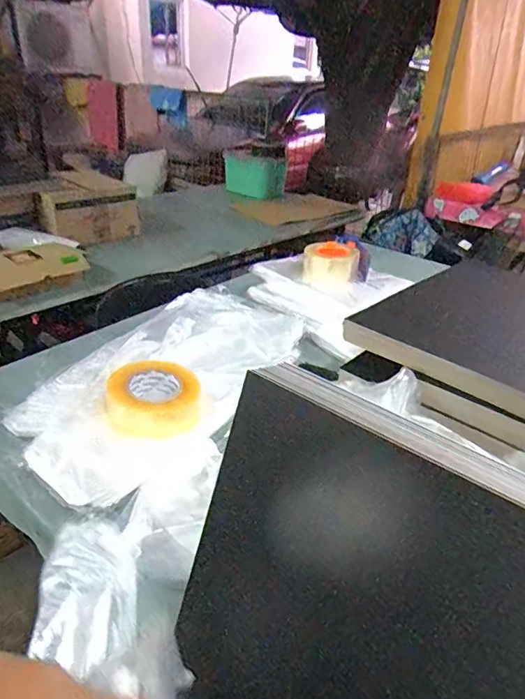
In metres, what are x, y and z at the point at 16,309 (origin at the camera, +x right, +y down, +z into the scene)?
(-0.791, -0.129, 1.530)

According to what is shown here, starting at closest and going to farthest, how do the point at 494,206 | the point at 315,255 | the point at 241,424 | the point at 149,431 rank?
1. the point at 241,424
2. the point at 149,431
3. the point at 315,255
4. the point at 494,206

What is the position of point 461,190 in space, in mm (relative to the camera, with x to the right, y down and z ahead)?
(933, -747, 2230)

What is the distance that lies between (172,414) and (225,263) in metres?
1.476

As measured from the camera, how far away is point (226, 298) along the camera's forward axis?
3.332ft

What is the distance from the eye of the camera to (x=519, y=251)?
2.002 metres

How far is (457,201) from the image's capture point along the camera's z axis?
2.230 metres

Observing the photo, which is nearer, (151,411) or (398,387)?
(398,387)

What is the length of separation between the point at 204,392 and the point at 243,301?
0.344m

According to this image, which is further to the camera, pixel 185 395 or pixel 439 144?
pixel 439 144

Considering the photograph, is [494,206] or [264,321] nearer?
[264,321]

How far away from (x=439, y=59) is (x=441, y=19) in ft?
0.623

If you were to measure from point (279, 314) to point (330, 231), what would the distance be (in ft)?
5.562

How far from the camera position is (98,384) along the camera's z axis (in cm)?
74.2

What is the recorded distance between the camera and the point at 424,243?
2244mm

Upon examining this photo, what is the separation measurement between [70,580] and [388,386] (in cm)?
42.6

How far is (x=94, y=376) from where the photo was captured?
0.766 meters

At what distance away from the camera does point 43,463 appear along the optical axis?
63.3 cm

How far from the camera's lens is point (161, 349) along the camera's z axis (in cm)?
83.7

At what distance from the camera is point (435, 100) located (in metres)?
2.206

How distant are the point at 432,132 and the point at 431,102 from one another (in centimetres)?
14.2

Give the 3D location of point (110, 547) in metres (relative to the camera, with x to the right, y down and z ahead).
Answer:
(-0.171, 0.223, 0.537)

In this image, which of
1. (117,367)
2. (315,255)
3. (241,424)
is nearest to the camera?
(241,424)
